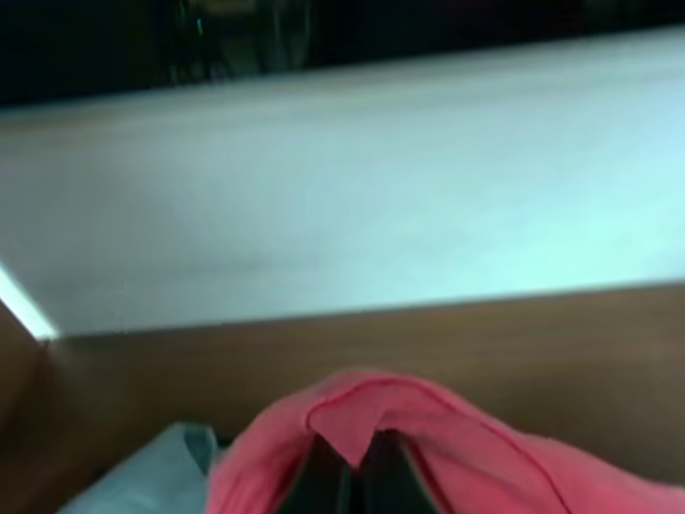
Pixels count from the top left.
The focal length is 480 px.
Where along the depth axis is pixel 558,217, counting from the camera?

0.666 meters.

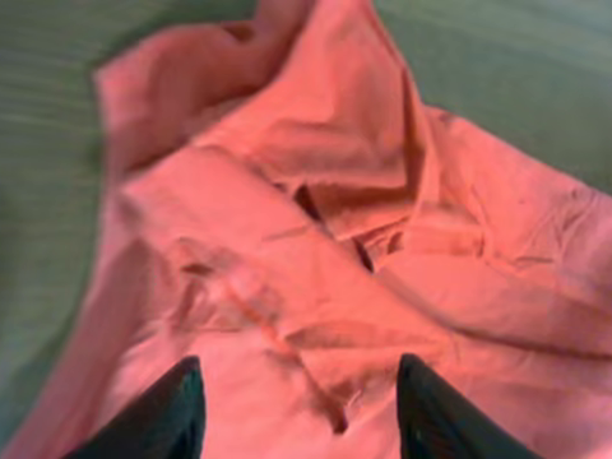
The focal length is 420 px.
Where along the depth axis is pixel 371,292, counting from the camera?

0.247 meters.

